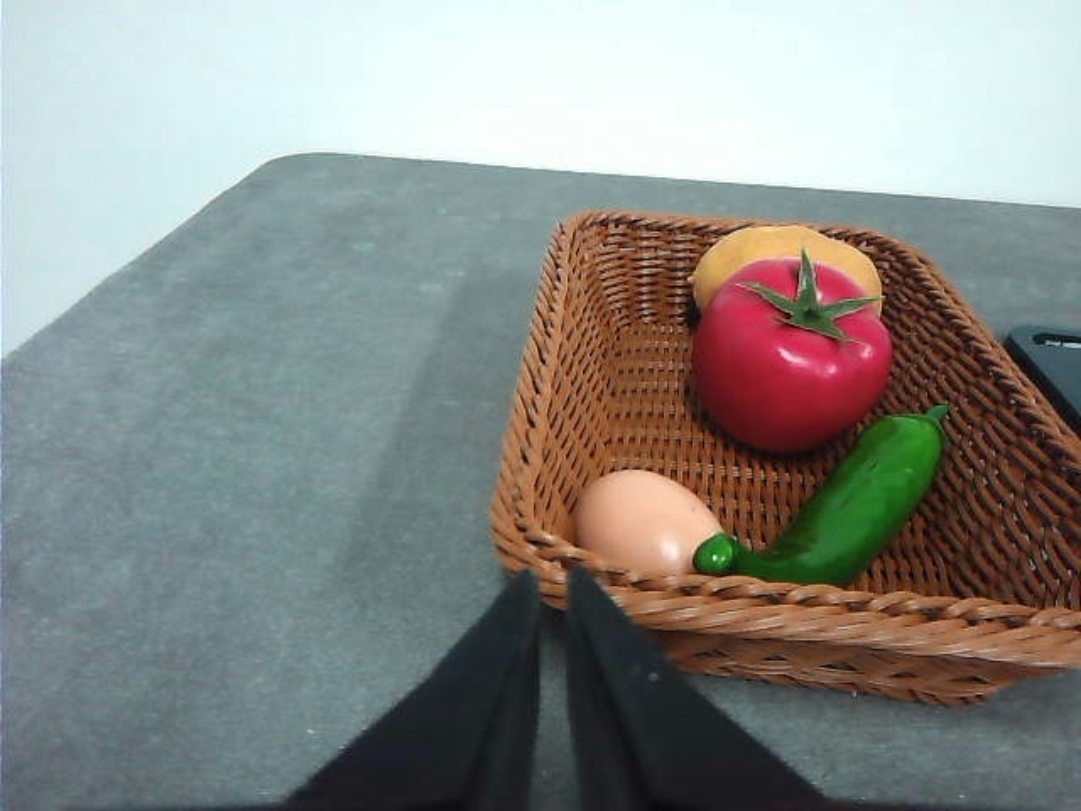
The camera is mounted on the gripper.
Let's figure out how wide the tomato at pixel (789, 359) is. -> 0.081 metres
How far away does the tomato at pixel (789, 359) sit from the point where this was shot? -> 0.296 metres
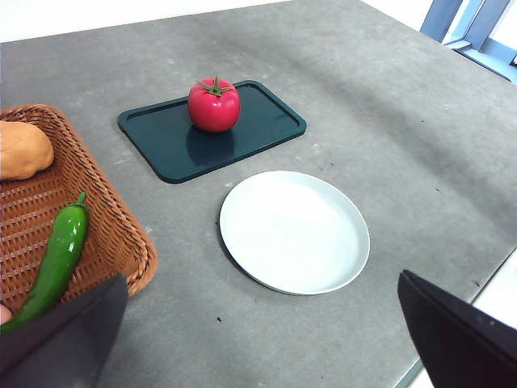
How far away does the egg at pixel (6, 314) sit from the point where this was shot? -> 0.301 metres
